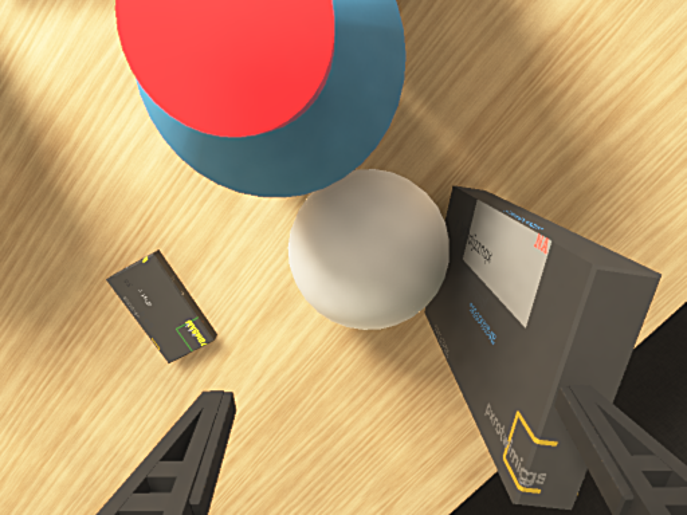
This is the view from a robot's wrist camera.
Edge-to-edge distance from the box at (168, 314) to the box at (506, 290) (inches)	4 in
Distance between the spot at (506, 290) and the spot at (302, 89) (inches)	4 in
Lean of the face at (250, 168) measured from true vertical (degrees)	33 deg
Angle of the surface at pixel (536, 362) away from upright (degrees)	0 deg
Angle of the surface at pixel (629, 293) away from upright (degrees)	90 deg
